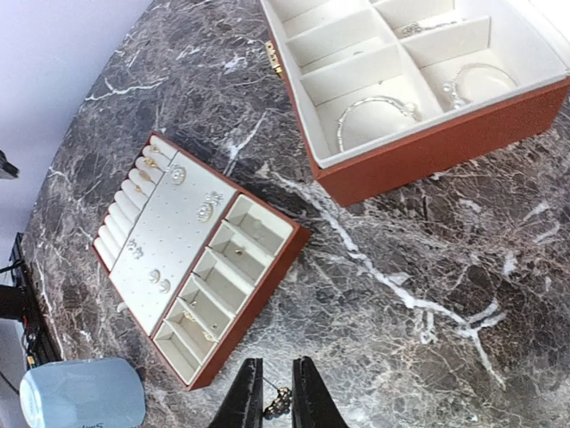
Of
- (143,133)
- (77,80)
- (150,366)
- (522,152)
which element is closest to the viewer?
(522,152)

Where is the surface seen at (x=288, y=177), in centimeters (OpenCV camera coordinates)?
(0.9, -2.9, 24.1)

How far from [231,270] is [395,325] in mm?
123

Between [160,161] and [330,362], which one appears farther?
[160,161]

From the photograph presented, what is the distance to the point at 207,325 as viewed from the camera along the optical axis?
21.9 centimetres

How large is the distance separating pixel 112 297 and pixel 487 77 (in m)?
0.418

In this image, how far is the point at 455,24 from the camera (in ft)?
0.545

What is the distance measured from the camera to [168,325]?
237mm

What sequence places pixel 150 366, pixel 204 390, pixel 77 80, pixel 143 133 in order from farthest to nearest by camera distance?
1. pixel 77 80
2. pixel 143 133
3. pixel 150 366
4. pixel 204 390

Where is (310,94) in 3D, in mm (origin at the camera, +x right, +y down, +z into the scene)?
(27, -94, 227)

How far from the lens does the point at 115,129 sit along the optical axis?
40.0 centimetres

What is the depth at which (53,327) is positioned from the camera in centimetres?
36.0

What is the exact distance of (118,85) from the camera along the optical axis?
44.6 cm

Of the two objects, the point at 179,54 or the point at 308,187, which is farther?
the point at 179,54

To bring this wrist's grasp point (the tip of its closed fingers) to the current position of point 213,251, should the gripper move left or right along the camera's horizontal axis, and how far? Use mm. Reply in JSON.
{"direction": "left", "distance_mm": 48}

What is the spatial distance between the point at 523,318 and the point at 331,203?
156mm

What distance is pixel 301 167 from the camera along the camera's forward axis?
0.779 ft

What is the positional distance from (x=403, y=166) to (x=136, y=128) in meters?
0.341

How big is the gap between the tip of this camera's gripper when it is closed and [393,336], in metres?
0.112

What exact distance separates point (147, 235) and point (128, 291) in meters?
0.056

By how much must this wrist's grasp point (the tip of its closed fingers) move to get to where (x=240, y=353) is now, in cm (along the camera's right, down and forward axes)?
(-2.9, 5.5, 12.5)

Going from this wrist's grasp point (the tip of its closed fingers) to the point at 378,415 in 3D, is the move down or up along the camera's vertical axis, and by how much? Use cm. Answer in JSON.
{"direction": "down", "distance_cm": 7.8}

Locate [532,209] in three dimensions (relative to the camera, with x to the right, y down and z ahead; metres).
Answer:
(0.167, -0.003, 0.151)

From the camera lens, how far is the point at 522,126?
145mm

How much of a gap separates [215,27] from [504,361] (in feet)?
1.534

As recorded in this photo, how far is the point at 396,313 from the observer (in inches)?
6.98

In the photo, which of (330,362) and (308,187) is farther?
(308,187)
